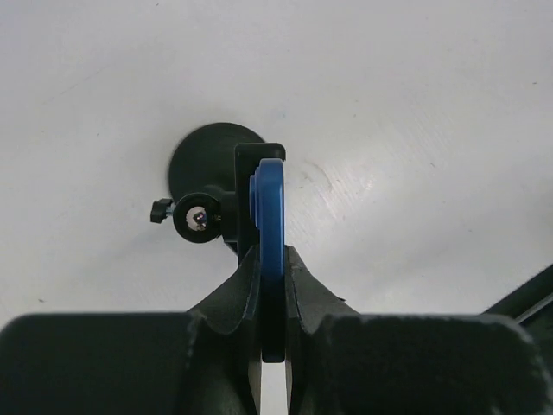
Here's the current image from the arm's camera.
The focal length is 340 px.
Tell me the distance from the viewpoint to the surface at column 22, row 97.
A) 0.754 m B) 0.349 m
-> B
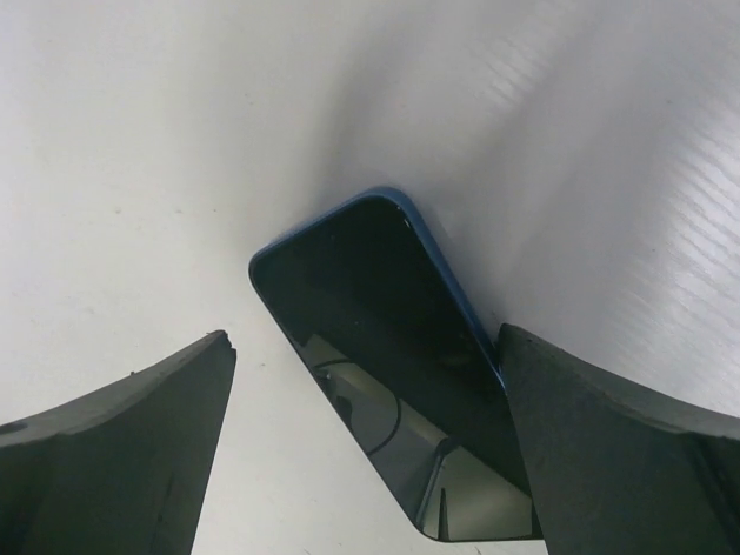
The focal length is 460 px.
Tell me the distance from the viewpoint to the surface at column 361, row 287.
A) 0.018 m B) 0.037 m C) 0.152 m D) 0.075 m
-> C
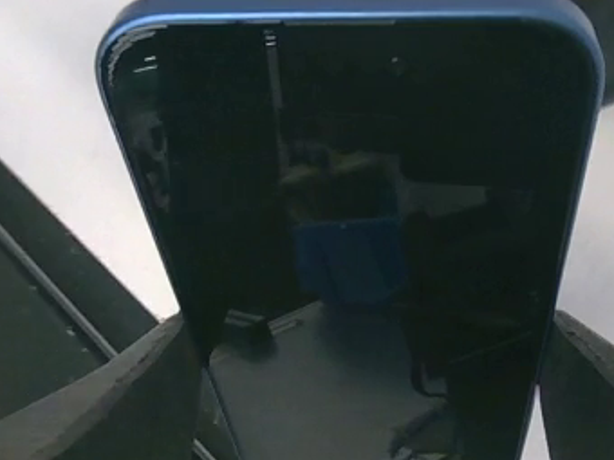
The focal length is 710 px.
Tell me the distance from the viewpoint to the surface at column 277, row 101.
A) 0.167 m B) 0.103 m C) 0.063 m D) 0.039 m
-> B
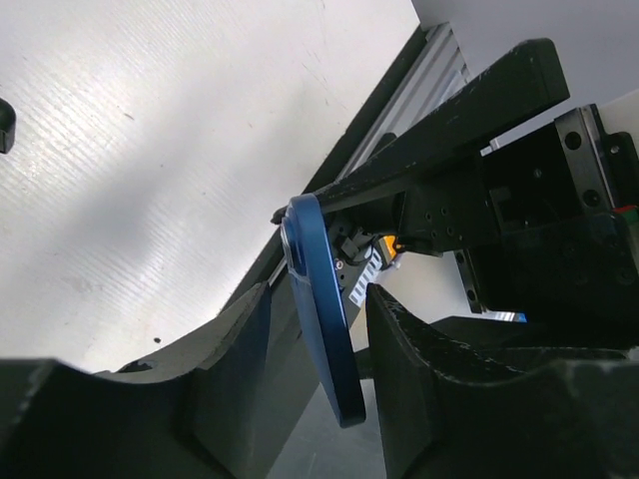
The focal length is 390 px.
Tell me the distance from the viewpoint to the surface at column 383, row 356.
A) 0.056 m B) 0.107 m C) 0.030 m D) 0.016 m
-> B
